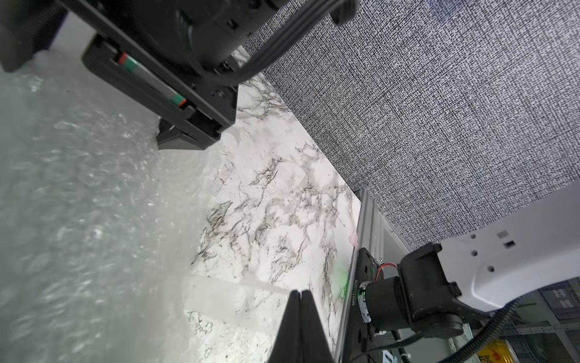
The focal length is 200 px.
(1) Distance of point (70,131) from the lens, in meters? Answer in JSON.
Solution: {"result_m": 0.161}
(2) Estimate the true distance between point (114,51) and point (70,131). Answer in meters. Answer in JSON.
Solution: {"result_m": 0.129}
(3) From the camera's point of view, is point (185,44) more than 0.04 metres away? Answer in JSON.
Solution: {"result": true}
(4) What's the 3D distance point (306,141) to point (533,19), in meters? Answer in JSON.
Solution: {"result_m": 0.420}
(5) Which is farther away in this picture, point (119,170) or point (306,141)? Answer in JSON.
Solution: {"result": "point (306,141)"}
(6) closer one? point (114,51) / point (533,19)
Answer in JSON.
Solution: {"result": "point (114,51)"}
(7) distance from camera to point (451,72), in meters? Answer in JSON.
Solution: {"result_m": 0.399}
